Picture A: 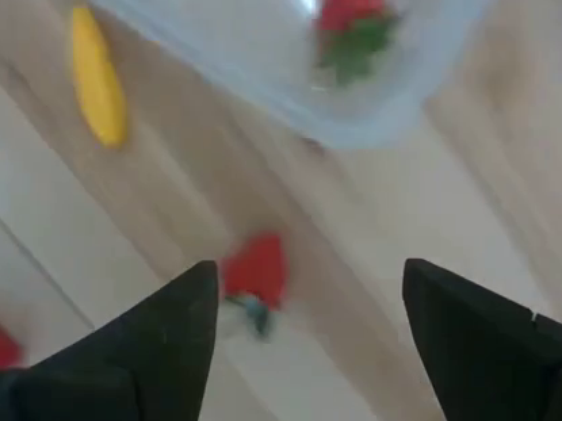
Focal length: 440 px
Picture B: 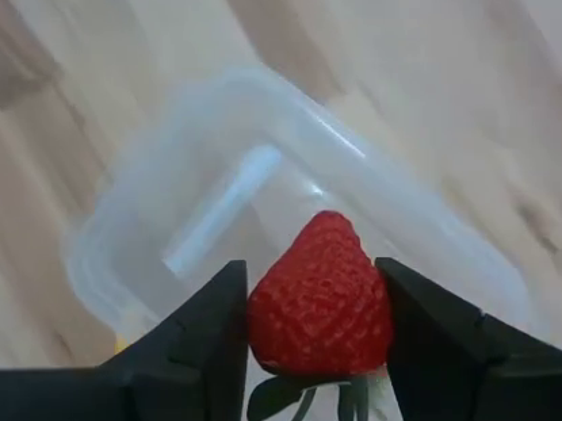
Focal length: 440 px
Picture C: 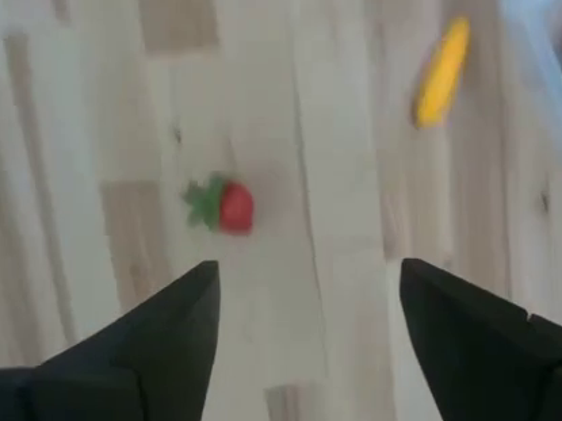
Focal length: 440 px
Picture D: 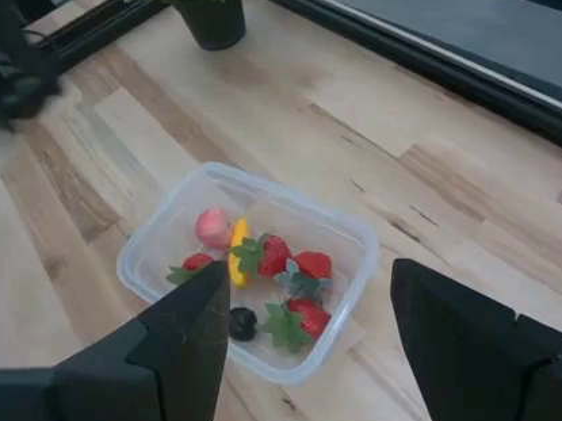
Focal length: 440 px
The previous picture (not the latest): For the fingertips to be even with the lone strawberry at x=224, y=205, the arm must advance 14.8 centimetres.
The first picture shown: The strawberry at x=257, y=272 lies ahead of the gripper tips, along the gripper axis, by 9.4 centimetres.
